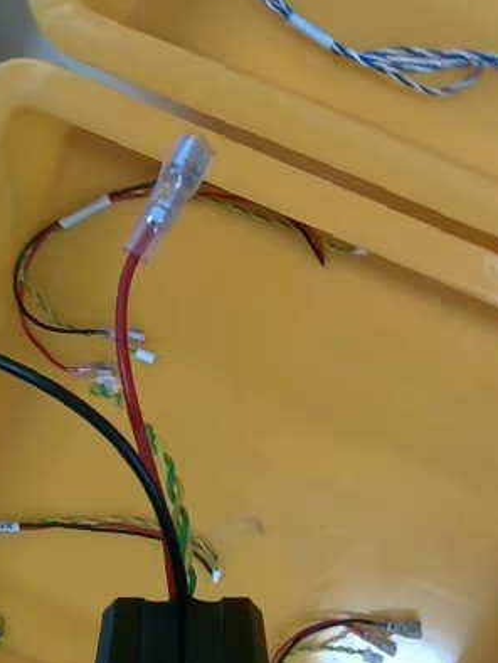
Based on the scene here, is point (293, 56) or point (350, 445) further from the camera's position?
point (350, 445)

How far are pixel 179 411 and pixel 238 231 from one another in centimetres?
8.6

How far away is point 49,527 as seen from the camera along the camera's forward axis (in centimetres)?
31.8

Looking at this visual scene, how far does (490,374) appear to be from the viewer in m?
0.296

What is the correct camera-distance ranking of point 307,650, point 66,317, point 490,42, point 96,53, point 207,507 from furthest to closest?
point 307,650 > point 207,507 > point 66,317 > point 490,42 > point 96,53

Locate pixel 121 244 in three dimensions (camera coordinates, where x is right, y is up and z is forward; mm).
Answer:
(-54, 37, 279)

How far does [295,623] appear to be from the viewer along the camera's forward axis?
33.5cm

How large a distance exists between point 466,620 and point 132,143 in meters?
0.273

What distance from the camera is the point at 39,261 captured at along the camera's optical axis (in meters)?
0.282

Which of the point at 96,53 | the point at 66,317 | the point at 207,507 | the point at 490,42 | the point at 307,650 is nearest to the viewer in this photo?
the point at 96,53

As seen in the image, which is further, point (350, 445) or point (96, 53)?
point (350, 445)

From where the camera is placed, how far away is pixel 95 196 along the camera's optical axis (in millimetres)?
274

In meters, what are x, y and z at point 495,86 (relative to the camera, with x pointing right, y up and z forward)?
(0.095, 0.095, 0.260)

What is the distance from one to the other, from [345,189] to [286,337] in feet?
0.306

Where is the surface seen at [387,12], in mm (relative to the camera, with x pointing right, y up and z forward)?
(53, 122, 252)

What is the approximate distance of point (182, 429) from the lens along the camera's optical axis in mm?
304

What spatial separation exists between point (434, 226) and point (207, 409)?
134 mm

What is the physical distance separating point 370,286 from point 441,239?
0.235 ft

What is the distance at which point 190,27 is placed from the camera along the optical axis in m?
0.254

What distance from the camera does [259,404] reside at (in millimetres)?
301

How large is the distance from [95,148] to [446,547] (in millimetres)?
240

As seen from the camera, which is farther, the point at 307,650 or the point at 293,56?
the point at 307,650

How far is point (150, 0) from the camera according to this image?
25.0 centimetres
